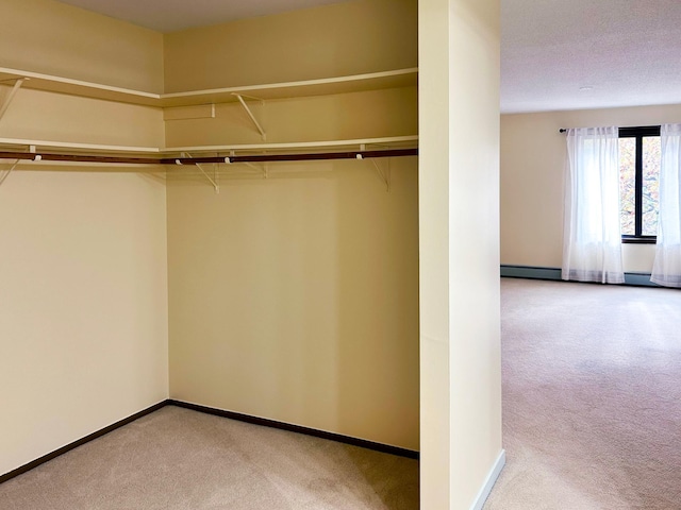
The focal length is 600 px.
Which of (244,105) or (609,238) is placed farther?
(609,238)

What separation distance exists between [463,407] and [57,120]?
2506 mm

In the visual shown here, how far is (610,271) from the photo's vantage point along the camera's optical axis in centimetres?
855

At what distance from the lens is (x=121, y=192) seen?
141 inches

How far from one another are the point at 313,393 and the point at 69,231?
63.7 inches

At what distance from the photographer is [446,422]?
235 cm

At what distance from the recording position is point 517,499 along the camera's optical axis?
9.00 feet

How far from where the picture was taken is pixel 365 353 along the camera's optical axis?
10.8 ft

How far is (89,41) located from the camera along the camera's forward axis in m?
3.33

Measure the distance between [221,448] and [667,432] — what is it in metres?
2.54

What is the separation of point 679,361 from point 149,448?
4.07 m

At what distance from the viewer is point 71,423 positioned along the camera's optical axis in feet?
10.9

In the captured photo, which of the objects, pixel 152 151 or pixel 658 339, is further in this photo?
pixel 658 339

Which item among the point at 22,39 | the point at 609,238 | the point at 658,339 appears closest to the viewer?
the point at 22,39

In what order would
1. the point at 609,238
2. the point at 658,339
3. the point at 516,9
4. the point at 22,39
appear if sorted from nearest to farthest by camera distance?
the point at 22,39 < the point at 516,9 < the point at 658,339 < the point at 609,238

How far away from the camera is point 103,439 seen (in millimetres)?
3426

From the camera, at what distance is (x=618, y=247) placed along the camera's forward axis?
843 centimetres

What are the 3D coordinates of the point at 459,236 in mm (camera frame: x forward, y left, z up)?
(2412, -474, 74)

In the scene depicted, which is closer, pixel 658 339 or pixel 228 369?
pixel 228 369

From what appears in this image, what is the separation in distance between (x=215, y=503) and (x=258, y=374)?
102cm

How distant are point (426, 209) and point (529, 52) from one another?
314 centimetres

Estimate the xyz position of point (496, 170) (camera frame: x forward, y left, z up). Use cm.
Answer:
(297, -77, 42)

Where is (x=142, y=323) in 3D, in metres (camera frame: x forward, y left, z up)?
(3.76, 1.24, -0.43)
